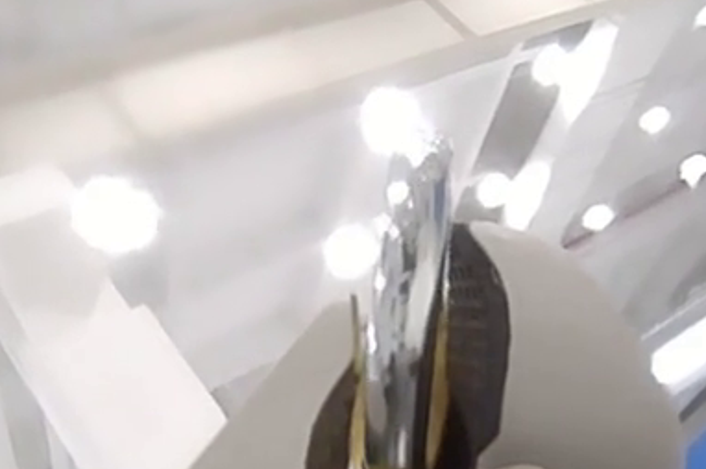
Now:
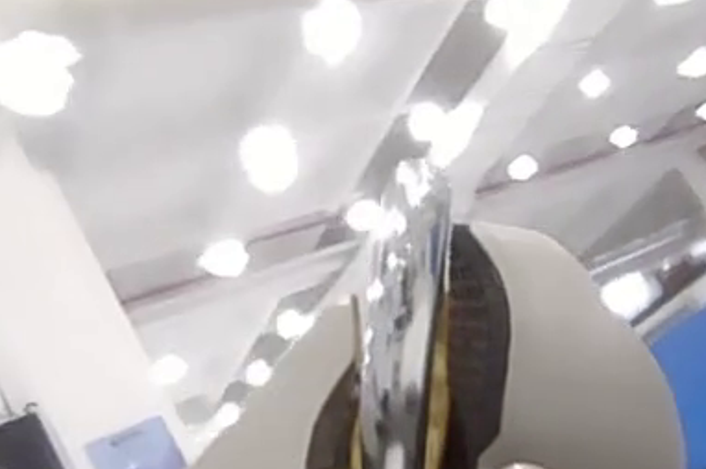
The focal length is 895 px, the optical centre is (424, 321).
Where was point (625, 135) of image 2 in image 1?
[697, 165]
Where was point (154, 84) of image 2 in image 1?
[229, 204]
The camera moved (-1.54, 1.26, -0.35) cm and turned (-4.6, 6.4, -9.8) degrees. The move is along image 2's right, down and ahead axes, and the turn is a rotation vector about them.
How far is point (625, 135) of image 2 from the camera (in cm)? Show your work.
Match in image 1: (697, 165)
Lens distortion: small
Without the rotation = (697, 165) rotated by (4.6, -6.4, 9.8) degrees = (623, 136)
Shift in x = 623 - 625 = -2 px, too small to triangulate
Depth ≈ 813.0 cm
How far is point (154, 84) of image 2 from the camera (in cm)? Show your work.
Match in image 1: (229, 204)
Lens distortion: small
Without the rotation = (229, 204) rotated by (4.6, -6.4, 9.8) degrees = (148, 84)
Shift in x = 148 - 154 = -6 px, too small to triangulate
Depth ≈ 499.3 cm
